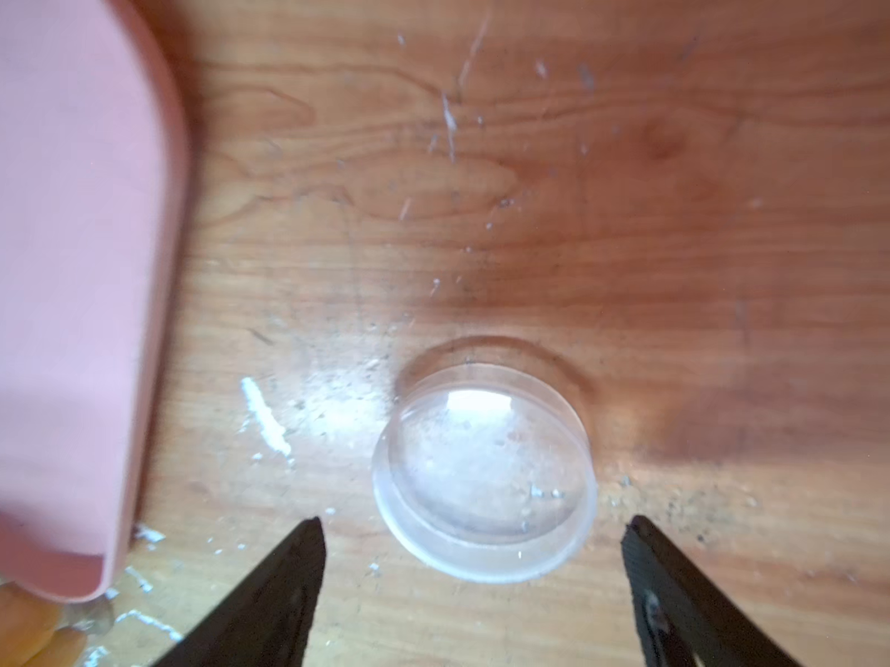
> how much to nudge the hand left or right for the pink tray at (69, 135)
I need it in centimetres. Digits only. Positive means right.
-11.0
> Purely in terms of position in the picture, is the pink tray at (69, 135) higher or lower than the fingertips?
higher
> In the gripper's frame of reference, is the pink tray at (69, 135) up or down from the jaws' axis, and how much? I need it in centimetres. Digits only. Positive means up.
8.6
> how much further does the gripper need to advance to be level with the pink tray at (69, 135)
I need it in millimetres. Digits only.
47
